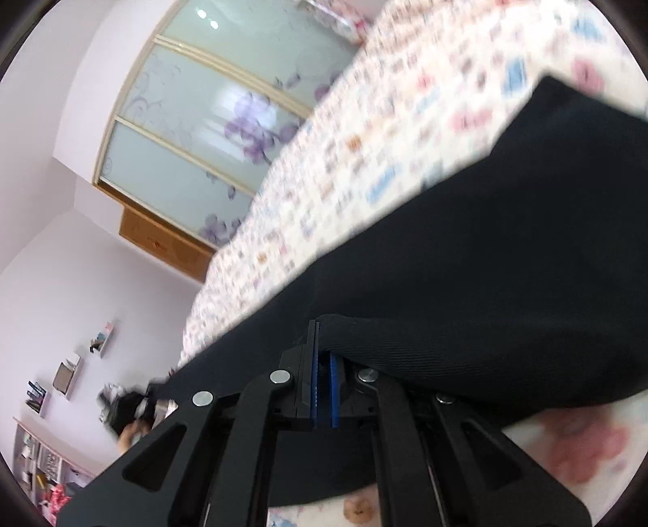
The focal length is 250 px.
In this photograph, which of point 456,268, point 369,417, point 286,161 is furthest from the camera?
point 286,161

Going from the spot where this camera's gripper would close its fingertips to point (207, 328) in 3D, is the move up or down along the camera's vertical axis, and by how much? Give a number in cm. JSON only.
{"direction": "down", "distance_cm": 19.3}

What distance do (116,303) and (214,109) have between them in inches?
99.11

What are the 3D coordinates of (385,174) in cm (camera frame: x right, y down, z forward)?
(6.8, -9.8, 25.9)

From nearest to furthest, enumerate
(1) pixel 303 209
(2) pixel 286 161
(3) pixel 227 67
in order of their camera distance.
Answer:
(1) pixel 303 209 < (2) pixel 286 161 < (3) pixel 227 67

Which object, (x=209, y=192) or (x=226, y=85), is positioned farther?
(x=209, y=192)

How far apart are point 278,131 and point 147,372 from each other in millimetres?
2829

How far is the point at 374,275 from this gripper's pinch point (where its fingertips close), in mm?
64

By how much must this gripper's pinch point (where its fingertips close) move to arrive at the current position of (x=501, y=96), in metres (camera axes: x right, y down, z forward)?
(0.149, -0.178, 0.006)

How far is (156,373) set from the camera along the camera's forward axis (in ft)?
7.05

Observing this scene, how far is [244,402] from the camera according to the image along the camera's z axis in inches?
2.60

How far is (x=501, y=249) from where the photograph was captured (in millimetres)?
105

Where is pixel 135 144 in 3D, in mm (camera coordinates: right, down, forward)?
(-1862, -1174, 1735)

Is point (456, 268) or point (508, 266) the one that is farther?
point (456, 268)

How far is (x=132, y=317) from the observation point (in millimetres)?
2348

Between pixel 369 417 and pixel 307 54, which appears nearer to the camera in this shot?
pixel 369 417

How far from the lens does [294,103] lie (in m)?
1.78

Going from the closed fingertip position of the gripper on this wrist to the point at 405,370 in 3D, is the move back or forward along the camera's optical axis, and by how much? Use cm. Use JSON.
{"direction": "back", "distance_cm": 5.2}

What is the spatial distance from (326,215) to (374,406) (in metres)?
0.29

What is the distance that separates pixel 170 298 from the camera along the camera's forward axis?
9.679 feet

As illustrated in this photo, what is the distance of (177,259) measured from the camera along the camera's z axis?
10.453ft

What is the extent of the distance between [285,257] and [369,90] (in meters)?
0.46

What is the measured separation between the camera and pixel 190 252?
309.9 cm

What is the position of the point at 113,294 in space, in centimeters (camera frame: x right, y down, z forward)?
(-266.8, 39.9, 231.0)

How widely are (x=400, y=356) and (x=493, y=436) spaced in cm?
4.4

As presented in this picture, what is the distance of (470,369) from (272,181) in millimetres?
1145

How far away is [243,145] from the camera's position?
195.6cm
